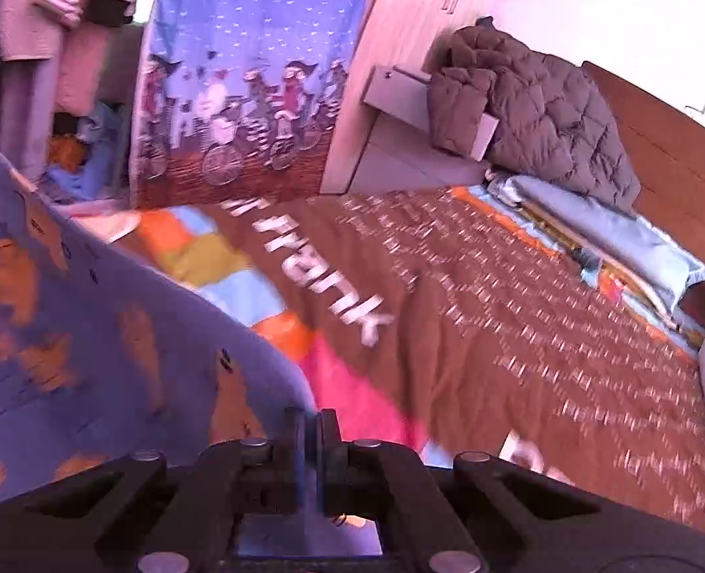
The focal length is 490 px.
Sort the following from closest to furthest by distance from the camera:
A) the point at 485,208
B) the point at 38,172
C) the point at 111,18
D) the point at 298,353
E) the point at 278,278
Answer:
the point at 298,353 < the point at 278,278 < the point at 111,18 < the point at 38,172 < the point at 485,208

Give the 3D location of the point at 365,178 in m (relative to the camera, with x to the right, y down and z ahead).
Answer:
(0.043, -0.349, 1.589)

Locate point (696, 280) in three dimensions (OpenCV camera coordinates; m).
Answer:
(1.059, -0.029, 1.257)

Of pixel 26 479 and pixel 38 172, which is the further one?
pixel 38 172

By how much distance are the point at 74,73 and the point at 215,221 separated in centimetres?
57.7

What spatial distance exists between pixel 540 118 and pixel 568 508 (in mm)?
1353

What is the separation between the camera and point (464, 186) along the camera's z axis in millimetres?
1268

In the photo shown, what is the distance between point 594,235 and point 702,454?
77.6cm

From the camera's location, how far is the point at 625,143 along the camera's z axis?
1446 millimetres

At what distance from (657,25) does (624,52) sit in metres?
0.181

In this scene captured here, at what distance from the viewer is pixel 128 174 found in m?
0.987

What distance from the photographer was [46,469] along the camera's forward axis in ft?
0.751

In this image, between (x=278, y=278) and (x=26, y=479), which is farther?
(x=278, y=278)

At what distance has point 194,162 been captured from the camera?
98.6 cm

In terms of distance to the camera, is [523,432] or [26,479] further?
[523,432]

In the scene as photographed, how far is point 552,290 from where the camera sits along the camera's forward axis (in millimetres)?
890

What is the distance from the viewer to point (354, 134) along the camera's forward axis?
1513 mm

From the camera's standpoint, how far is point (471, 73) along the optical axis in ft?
4.198

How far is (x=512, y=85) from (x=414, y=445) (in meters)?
1.151

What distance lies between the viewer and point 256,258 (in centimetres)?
53.3

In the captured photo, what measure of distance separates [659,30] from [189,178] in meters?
1.650

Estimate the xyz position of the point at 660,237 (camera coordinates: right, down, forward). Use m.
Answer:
(0.944, -0.154, 1.305)

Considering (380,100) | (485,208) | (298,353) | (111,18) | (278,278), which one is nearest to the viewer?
(298,353)
